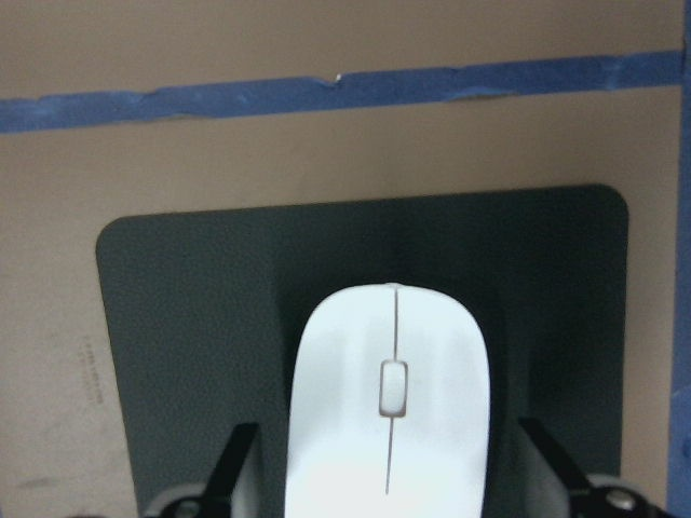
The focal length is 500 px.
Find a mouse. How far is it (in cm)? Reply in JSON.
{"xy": [390, 423], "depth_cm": 14.6}
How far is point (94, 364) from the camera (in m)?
0.16
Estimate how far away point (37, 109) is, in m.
0.15
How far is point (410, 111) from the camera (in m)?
0.15
